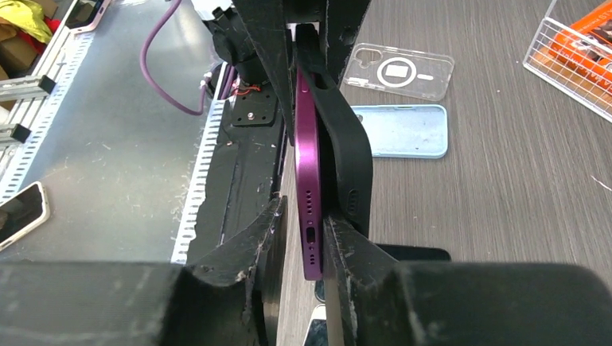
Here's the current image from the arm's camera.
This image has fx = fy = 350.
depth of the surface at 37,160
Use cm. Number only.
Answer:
61.1
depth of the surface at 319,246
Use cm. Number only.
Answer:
12.5
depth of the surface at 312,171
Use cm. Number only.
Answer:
11.1
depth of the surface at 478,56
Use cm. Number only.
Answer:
48.3
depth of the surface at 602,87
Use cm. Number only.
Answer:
39.6
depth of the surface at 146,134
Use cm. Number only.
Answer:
57.3
